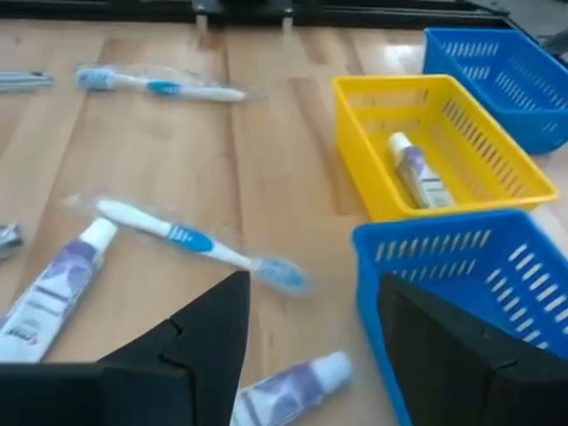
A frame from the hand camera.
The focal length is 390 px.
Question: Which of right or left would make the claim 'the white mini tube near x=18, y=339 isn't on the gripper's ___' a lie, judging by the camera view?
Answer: left

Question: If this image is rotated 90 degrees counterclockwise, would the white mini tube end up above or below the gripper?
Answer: below

